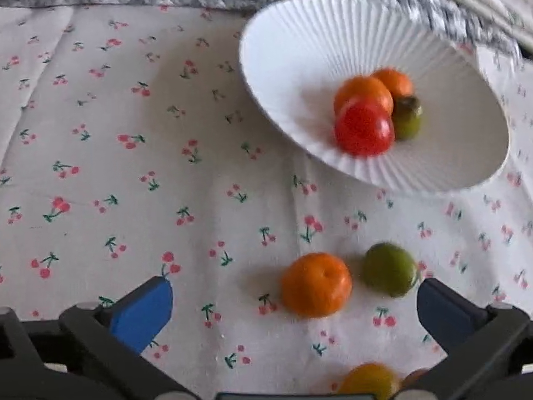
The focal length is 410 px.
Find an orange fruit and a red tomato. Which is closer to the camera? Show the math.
Orange fruit: at (317, 283), depth ≈ 19.7 cm
Red tomato: at (362, 128), depth ≈ 23.7 cm
Depths: 19.7 < 23.7
Closer: orange fruit
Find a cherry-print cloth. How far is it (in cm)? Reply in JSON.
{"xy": [58, 157], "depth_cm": 22.7}
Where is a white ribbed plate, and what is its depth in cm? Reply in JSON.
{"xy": [301, 46], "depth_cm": 30.9}
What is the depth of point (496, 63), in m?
0.39
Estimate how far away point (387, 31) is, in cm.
34.4
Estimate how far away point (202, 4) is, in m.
0.33
